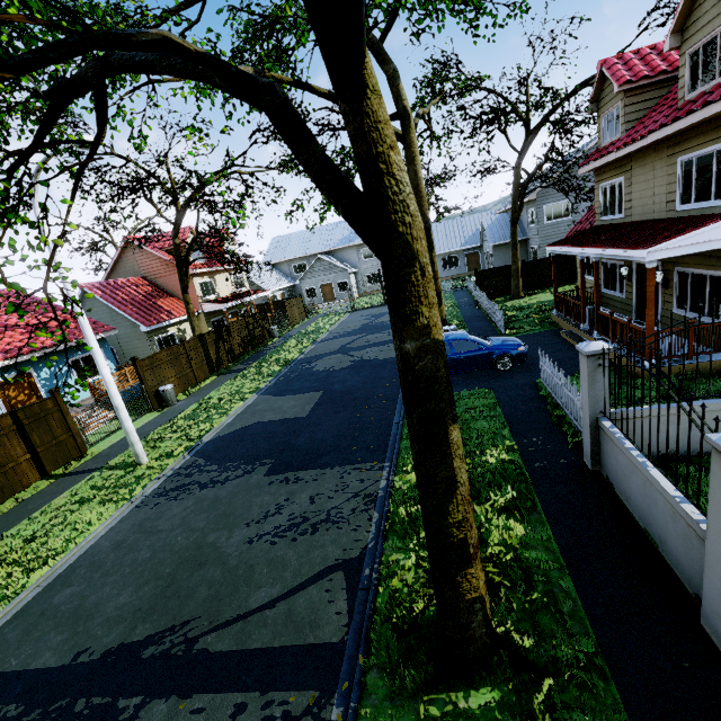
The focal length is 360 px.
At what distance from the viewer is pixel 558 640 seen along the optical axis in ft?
14.0

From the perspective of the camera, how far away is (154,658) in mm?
5277

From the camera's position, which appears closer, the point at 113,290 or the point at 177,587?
the point at 177,587

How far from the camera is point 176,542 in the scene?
768cm

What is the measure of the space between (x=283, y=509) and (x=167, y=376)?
501 inches

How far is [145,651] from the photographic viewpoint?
5406 millimetres

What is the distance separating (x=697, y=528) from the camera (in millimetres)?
4145

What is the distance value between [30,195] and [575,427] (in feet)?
39.1

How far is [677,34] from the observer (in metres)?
9.25

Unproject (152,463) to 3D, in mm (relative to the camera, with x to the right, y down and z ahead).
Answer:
(-6689, 3317, 11602)

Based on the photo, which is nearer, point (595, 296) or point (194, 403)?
point (595, 296)

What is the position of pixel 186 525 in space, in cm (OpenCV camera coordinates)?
(-394, 374, 816)

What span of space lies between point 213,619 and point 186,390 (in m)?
14.9

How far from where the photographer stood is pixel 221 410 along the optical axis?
15.0 meters

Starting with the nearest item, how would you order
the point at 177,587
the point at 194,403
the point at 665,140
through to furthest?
1. the point at 177,587
2. the point at 665,140
3. the point at 194,403

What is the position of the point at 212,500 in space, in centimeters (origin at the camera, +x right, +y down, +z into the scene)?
(-366, 347, 891)

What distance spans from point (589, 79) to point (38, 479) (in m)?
29.2

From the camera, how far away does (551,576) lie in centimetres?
511

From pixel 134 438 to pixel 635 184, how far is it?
728 inches

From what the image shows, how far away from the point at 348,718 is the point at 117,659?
3.74 meters

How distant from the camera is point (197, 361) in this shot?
20.0 metres

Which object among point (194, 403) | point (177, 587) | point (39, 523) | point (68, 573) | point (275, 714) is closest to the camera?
point (275, 714)

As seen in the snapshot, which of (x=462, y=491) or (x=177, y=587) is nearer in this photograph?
(x=462, y=491)
